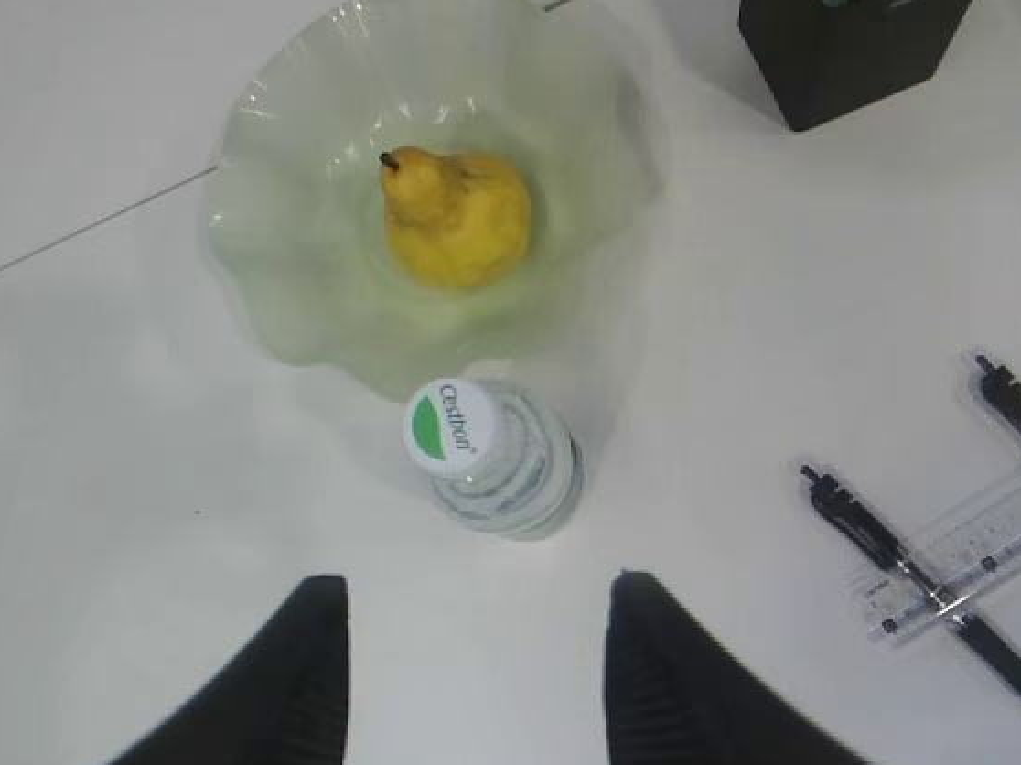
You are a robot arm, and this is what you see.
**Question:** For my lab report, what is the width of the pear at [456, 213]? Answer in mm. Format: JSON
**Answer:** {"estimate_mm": 70}

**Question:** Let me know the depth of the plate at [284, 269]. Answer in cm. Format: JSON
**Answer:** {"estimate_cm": 47.1}

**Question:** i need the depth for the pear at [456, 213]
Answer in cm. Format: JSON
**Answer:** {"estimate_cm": 41.7}

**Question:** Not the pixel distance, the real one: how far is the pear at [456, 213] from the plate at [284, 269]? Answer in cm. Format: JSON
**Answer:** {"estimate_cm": 10.6}

